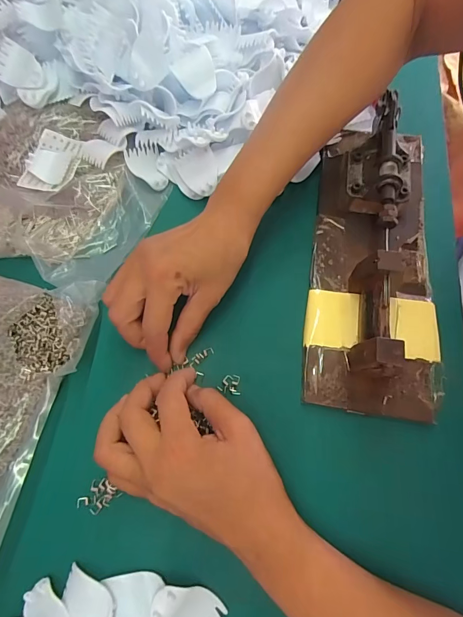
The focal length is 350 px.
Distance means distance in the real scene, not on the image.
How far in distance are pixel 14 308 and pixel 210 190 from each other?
0.687ft

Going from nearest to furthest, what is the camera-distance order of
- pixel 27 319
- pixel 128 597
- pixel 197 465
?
pixel 197 465
pixel 128 597
pixel 27 319

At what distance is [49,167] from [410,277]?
1.186 ft

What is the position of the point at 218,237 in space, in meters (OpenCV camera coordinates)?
(-0.010, -0.055, 0.273)

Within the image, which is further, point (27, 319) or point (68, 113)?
point (68, 113)

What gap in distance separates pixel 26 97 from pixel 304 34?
302mm

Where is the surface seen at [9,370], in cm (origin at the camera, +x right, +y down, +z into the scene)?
(-19.0, 5.3, 30.1)

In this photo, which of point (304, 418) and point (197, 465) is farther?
point (304, 418)

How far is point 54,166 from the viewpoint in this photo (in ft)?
1.168

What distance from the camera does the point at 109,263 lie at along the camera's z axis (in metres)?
0.335

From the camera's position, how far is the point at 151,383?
0.277m

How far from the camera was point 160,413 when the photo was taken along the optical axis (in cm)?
24.1

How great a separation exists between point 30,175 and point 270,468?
0.349 metres

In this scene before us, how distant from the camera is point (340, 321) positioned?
0.299 metres

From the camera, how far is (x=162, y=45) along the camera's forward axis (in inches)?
12.72

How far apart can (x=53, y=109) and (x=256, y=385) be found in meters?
0.360

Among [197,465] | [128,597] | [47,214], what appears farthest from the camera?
[47,214]

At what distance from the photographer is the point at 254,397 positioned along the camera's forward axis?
0.291 metres

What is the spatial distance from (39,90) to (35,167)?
8.7 cm

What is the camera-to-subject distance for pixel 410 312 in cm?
29.8

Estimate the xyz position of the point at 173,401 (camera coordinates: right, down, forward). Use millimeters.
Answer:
(-40, 65, 246)

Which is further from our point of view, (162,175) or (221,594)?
(162,175)

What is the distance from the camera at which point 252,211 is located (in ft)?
0.907
